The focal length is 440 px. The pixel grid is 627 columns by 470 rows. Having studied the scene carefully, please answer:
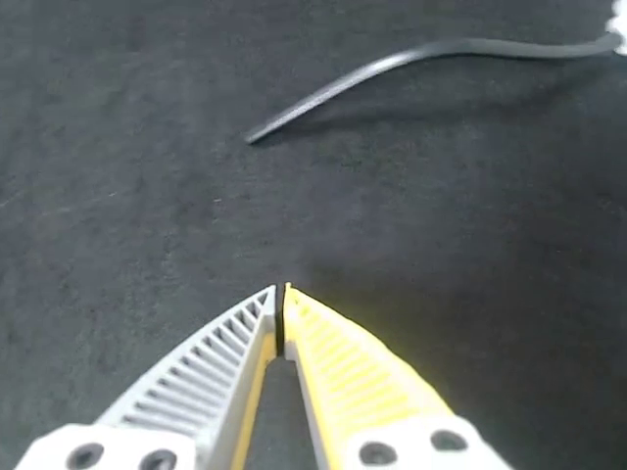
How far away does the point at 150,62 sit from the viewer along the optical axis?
0.160 meters

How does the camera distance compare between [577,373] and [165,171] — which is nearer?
[577,373]

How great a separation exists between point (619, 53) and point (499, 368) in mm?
111

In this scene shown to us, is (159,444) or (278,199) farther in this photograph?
(278,199)

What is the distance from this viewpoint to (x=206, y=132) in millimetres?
153

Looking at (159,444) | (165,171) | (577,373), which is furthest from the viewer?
(165,171)

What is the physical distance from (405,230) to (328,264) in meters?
0.027

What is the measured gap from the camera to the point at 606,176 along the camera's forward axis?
0.140 meters

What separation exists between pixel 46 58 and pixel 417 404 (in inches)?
6.69

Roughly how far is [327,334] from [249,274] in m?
0.044

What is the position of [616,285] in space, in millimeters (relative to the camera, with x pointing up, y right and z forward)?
(-17, 94, 133)

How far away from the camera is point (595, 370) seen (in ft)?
0.426

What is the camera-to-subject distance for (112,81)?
16.0 centimetres

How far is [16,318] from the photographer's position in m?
0.147

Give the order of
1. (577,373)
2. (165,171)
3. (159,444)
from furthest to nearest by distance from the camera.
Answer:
(165,171)
(577,373)
(159,444)

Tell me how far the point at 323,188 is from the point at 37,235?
9.8 cm

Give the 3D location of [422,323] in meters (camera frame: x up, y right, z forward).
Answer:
(-0.029, 0.036, 0.136)

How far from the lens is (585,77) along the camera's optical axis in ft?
0.479

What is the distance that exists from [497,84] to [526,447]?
112 mm

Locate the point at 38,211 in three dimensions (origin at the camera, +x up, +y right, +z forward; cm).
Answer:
(0.6, -9.0, 15.3)

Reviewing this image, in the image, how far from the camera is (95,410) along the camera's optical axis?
0.457ft

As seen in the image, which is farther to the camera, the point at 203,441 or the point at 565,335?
the point at 565,335

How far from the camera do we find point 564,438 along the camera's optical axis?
127mm
